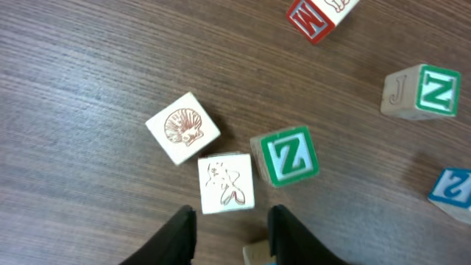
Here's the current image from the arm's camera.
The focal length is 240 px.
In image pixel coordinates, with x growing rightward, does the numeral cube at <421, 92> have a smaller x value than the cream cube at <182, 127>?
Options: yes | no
no
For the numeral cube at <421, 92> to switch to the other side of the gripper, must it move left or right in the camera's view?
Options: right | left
left
